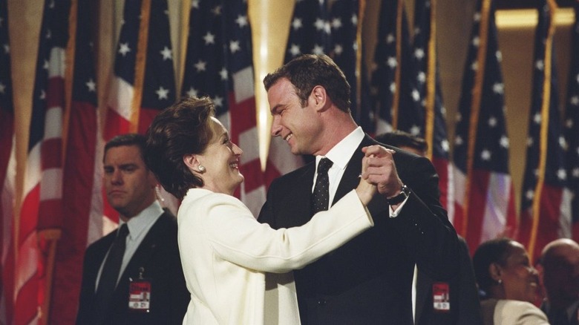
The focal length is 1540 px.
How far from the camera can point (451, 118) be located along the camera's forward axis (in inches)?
536

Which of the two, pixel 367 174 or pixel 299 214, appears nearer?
pixel 367 174

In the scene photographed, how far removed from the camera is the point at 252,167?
10109mm

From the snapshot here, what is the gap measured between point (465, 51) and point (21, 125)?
4.82m

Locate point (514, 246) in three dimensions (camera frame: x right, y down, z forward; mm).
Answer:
(1094, 410, 7500)

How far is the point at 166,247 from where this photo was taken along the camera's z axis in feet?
22.5

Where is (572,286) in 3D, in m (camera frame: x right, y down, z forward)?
(1.48, 0.64, 8.03)

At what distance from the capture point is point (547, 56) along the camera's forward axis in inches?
485

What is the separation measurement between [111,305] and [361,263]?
2320mm

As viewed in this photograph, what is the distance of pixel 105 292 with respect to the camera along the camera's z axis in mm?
6984

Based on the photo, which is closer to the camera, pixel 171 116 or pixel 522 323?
pixel 171 116

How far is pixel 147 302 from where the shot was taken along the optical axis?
21.6 ft

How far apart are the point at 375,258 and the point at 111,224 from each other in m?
5.08

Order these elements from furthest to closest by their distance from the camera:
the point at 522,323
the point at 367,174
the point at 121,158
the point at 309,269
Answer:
the point at 121,158
the point at 522,323
the point at 309,269
the point at 367,174

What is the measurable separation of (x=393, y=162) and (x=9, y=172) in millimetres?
5638

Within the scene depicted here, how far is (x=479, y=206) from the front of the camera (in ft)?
38.4

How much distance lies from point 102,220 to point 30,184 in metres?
0.50

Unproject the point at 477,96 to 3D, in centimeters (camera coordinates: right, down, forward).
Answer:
(144, -51, 1180)

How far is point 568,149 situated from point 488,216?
3.19ft

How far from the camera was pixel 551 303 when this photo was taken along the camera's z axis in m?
8.09

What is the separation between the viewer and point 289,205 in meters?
5.09

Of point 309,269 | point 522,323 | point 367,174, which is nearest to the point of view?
point 367,174

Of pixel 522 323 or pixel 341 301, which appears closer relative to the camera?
pixel 341 301
